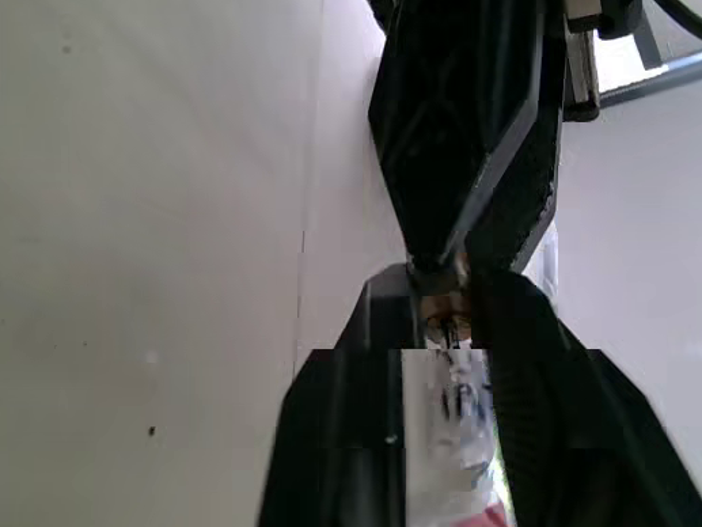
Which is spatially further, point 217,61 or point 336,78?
point 336,78

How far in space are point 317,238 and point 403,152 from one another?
27.9 cm

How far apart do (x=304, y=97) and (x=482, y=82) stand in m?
0.346

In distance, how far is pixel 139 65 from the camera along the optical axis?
0.242m

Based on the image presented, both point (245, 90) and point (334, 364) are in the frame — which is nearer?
point (334, 364)

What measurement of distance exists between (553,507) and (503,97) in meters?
0.060

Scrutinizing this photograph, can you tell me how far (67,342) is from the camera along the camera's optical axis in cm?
17.6

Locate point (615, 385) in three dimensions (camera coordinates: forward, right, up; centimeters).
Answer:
(6.8, 3.4, -1.6)

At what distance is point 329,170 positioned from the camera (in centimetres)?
41.1

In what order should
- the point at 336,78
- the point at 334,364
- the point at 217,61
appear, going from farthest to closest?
the point at 336,78, the point at 217,61, the point at 334,364

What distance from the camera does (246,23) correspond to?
0.355 meters

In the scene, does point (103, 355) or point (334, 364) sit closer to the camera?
point (334, 364)

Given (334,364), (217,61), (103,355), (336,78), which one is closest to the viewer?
(334,364)

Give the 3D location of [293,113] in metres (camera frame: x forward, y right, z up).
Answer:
(0.383, -0.041, 0.109)

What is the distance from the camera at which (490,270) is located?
88 mm

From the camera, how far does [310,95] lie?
1.373 ft

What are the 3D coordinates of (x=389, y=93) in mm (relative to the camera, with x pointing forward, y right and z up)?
(90, 7, 29)

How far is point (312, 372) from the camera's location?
7.2 cm

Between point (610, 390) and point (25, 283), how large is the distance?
0.169m

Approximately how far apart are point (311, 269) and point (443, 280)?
0.848ft

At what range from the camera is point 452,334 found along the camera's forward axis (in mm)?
93

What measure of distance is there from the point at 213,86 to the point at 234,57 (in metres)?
0.041

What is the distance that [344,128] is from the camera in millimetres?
464
